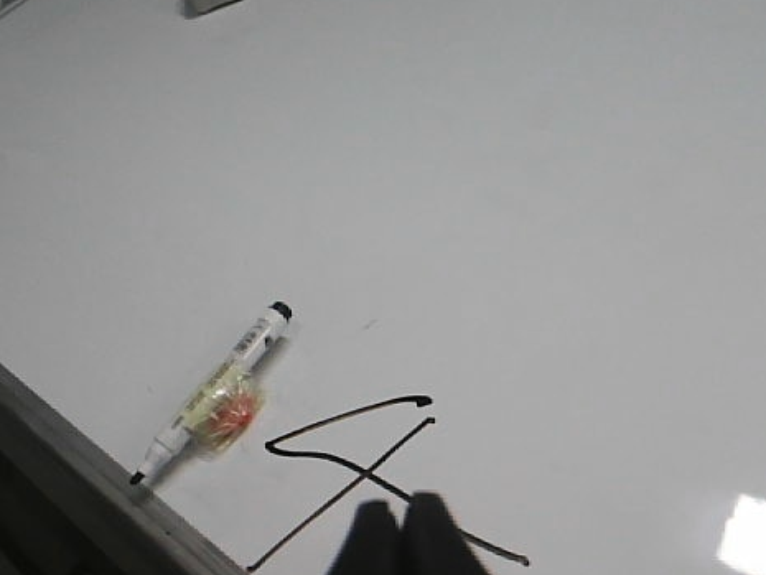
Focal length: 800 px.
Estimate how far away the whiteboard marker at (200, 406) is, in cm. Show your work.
Real span ≈ 13.4 cm
Endpoints: (133, 484), (288, 306)
Span in the image = √((288 − 133)² + (484 − 306)²) = 236 px
Distance from the camera = focal length × real span ÷ span in the image = 800 × 13.4 ÷ 236 = 45.4 cm
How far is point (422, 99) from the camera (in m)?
0.61
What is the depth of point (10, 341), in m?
0.55
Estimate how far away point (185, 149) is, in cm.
64.8
